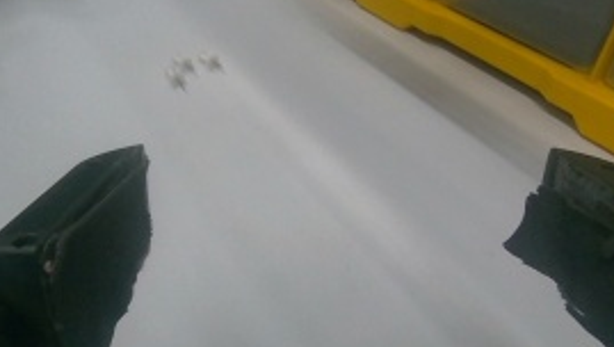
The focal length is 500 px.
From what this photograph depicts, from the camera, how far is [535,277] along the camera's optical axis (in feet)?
0.652

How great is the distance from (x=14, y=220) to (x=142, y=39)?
0.289 m

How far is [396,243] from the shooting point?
0.687 ft

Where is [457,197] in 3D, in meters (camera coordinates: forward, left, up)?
(0.231, -0.069, -0.011)

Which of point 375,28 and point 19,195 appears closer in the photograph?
point 19,195

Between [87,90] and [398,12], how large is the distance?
213mm

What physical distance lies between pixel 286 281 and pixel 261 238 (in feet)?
0.078

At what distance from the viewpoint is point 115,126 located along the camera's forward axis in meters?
0.262

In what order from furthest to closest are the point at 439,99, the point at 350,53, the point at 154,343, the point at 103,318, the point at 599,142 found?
the point at 350,53
the point at 439,99
the point at 599,142
the point at 154,343
the point at 103,318

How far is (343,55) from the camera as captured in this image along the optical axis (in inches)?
12.68

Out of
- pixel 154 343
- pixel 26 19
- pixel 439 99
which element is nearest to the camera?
pixel 154 343

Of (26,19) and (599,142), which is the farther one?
(26,19)

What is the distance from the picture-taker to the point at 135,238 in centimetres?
8.8

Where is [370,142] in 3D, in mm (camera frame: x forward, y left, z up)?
(257, -33, 16)

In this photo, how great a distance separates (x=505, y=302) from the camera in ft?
0.625

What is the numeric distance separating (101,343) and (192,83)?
23.2cm

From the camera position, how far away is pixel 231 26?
1.143 feet

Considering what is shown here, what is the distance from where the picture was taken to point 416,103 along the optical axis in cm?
28.5

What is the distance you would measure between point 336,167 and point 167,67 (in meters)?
0.136

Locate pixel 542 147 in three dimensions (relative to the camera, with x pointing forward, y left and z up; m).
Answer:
(0.260, -0.122, 0.014)

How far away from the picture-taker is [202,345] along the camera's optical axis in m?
0.174

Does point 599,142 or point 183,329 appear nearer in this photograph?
point 183,329

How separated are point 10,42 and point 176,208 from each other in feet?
0.680
